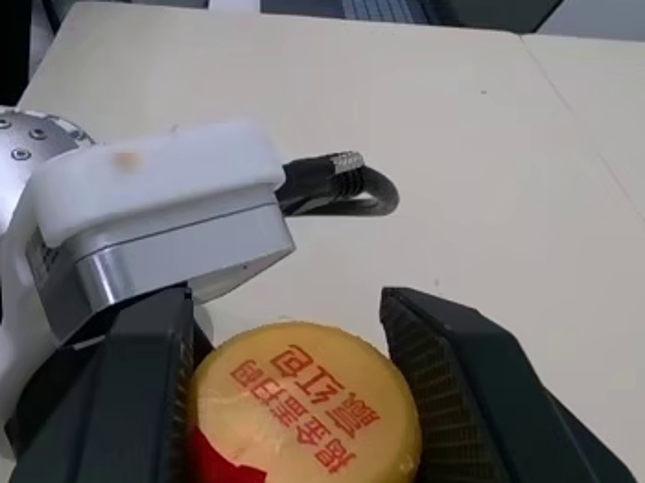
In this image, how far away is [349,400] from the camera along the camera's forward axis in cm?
8.4

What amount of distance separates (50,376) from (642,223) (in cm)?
38.8

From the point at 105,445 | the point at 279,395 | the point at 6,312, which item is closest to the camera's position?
the point at 105,445

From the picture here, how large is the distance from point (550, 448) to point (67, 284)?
3.20 inches

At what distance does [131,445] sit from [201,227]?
0.217ft

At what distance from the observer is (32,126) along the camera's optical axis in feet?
0.70

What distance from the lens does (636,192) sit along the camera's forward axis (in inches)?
18.62

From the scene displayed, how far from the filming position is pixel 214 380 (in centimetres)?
8.4

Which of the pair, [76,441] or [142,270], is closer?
[76,441]

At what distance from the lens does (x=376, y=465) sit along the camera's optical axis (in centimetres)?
7.8

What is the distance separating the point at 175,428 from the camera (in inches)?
2.70

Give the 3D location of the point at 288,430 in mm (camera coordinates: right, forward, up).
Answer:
(-4, 80, -21)

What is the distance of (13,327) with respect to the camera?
0.14 meters

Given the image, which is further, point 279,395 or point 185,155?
point 185,155

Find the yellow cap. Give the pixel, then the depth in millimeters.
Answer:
[303,428], 80 millimeters

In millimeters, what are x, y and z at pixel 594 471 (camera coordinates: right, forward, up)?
(24, 68, -20)

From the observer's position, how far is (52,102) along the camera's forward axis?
0.47 meters

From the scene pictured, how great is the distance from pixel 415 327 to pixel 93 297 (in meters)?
0.05
